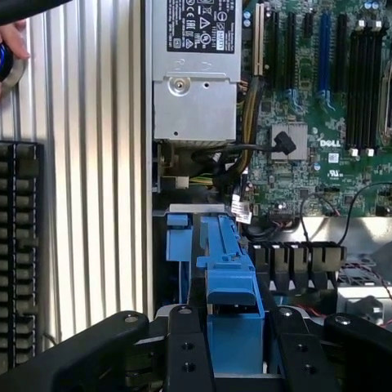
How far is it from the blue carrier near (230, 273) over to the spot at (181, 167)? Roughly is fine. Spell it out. twenty-seven centimetres
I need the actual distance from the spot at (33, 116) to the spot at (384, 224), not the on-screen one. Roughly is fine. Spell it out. forty-eight centimetres
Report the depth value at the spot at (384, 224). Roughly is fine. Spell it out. forty-two centimetres
